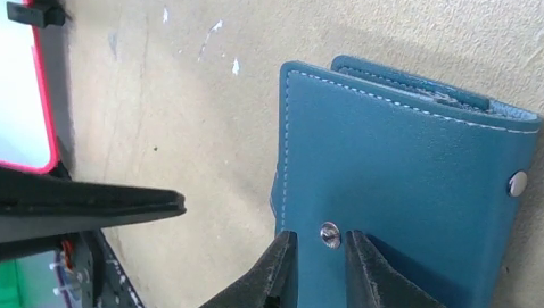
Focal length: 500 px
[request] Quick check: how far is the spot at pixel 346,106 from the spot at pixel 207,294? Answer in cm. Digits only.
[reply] 18.5
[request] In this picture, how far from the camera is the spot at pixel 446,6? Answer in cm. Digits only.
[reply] 12.9
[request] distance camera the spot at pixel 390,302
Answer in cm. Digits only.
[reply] 8.5
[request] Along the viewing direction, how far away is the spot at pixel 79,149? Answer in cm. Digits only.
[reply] 45.8
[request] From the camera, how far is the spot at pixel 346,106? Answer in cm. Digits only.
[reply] 13.7
